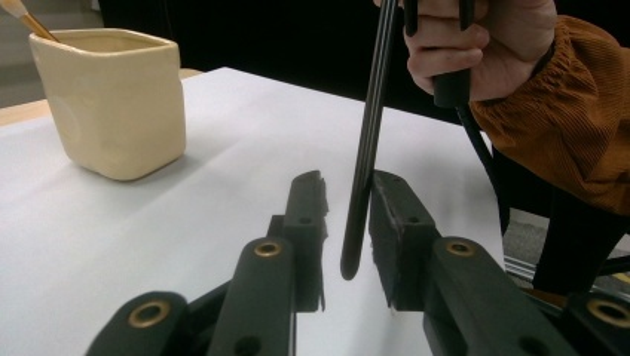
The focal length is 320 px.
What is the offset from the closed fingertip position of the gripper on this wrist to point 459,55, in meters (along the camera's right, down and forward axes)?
(0.081, -0.083, 0.088)

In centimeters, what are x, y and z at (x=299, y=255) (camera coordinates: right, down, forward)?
(-0.3, 1.9, 7.8)

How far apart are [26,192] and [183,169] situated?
0.390 feet

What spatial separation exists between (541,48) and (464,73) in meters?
0.08

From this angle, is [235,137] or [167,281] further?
[235,137]

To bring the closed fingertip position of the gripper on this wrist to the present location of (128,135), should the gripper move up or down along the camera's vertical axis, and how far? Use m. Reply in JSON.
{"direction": "up", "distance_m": 0.040}

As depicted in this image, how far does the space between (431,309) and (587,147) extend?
0.29m

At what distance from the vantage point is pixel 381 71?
0.320 feet

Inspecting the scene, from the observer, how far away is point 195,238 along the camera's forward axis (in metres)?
0.24

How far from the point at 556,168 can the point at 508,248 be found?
3.917 ft

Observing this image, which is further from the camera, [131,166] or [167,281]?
[131,166]

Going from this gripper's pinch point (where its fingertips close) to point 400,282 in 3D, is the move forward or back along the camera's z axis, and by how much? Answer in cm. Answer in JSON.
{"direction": "back", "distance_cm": 3.2}

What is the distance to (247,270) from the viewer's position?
64 millimetres

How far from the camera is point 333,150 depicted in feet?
1.27

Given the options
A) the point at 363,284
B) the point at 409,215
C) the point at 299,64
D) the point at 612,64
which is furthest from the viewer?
the point at 299,64

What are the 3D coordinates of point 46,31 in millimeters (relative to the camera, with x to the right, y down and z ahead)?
(-198, -108, 236)

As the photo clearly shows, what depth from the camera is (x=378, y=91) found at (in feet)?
0.33

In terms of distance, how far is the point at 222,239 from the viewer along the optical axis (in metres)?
0.24

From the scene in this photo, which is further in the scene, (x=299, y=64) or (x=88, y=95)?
(x=299, y=64)

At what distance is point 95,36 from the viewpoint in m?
0.28

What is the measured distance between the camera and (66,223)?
23.2 centimetres

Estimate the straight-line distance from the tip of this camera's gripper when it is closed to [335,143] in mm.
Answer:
300

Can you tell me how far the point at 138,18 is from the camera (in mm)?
1175

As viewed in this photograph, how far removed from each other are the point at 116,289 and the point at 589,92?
0.38m

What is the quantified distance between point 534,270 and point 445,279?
1429 mm

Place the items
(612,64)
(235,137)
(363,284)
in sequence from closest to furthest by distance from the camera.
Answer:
(363,284) < (612,64) < (235,137)

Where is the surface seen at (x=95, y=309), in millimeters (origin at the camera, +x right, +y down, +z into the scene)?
(-123, 75, 180)
